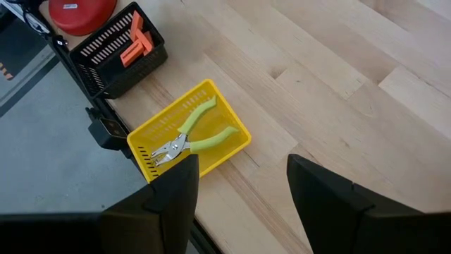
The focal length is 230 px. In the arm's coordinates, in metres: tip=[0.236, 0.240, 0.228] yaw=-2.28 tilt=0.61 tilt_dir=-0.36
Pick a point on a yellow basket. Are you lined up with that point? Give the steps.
Yellow basket: at (157, 131)
Spot straight below the gripper: (270, 172)
Error right in the picture ~ -0.170 m
Error up in the picture ~ 0.062 m
Picture right, in the arm's axes = (cos(yaw), sin(yaw)) = (cos(-2.28), sin(-2.28)) = (-0.651, -0.759)
Picture up, in the arm's axes = (-sin(yaw), cos(yaw)) = (0.759, -0.651)
Move = error right * picture right + error up * picture up = -0.170 * (-0.651, -0.759) + 0.062 * (0.759, -0.651) = (0.158, 0.089) m
Goal = tip + move = (0.236, 0.240) + (0.158, 0.089) = (0.394, 0.329) m
Distance to move = sqrt(0.158**2 + 0.089**2) = 0.181 m
Lined up (within 0.02 m)? 0.181 >= 0.02, so no
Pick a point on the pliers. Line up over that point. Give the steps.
Pliers: at (173, 148)
Spot straight below the gripper: (270, 172)
Error right in the picture ~ -0.136 m
Error up in the picture ~ 0.033 m
Picture right, in the arm's axes = (cos(yaw), sin(yaw)) = (cos(-2.28), sin(-2.28)) = (-0.651, -0.759)
Picture up, in the arm's axes = (-sin(yaw), cos(yaw)) = (0.759, -0.651)
Move = error right * picture right + error up * picture up = -0.136 * (-0.651, -0.759) + 0.033 * (0.759, -0.651) = (0.114, 0.082) m
Goal = tip + move = (0.236, 0.240) + (0.114, 0.082) = (0.350, 0.322) m
Distance to move = sqrt(0.114**2 + 0.082**2) = 0.140 m
Already lined up (within 0.02 m)? 0.140 >= 0.02, so no
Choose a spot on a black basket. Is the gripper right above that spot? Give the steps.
Black basket: at (102, 52)
Spot straight below the gripper: (270, 172)
Error right in the picture ~ -0.299 m
Error up in the picture ~ 0.220 m
Picture right, in the arm's axes = (cos(yaw), sin(yaw)) = (cos(-2.28), sin(-2.28)) = (-0.651, -0.759)
Picture up, in the arm's axes = (-sin(yaw), cos(yaw)) = (0.759, -0.651)
Move = error right * picture right + error up * picture up = -0.299 * (-0.651, -0.759) + 0.220 * (0.759, -0.651) = (0.362, 0.084) m
Goal = tip + move = (0.236, 0.240) + (0.362, 0.084) = (0.598, 0.324) m
Distance to move = sqrt(0.362**2 + 0.084**2) = 0.372 m
Lined up (within 0.02 m)? 0.372 >= 0.02, so no
